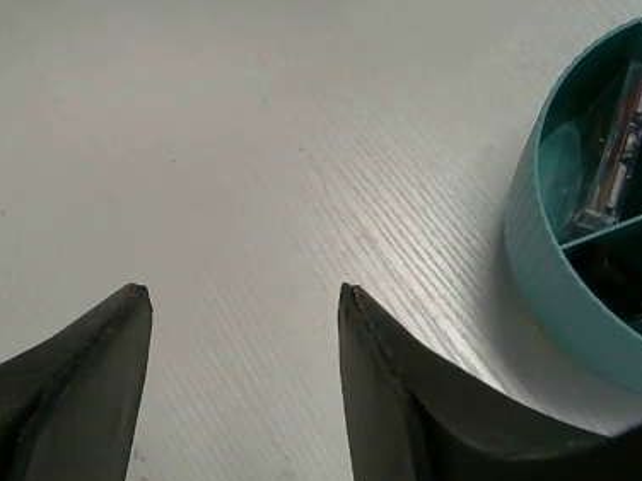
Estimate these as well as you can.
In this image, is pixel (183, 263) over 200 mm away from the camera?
yep
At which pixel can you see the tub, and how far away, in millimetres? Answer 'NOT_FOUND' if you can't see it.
(579, 260), 250 mm
